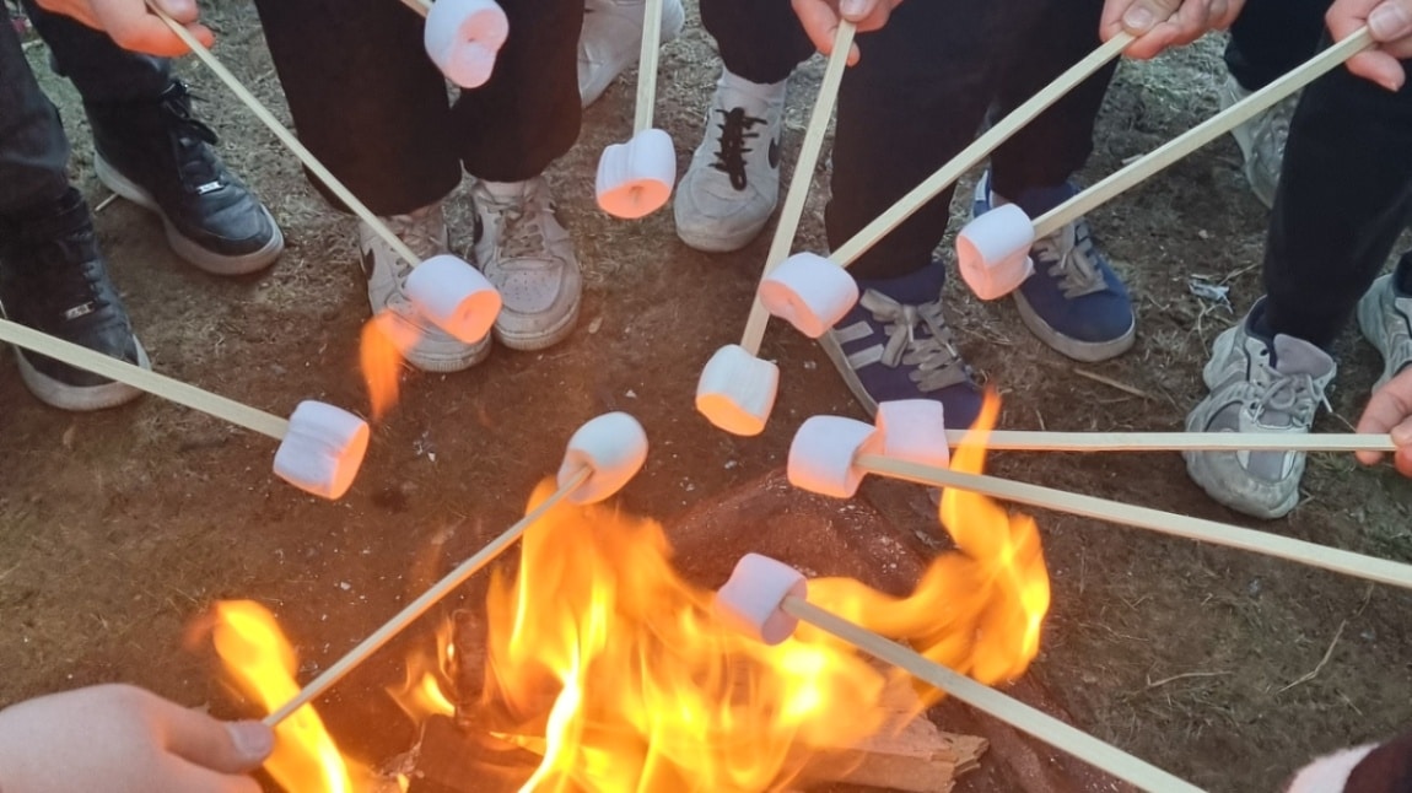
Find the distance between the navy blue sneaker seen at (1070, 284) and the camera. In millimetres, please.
1474 mm
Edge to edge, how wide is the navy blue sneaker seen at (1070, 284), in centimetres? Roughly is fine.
9 cm
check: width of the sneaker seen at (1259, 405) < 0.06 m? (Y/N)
N
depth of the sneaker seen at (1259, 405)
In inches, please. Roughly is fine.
54 in
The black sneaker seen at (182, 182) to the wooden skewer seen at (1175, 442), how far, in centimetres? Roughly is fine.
93 cm
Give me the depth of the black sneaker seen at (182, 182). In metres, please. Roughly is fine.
1.47 m
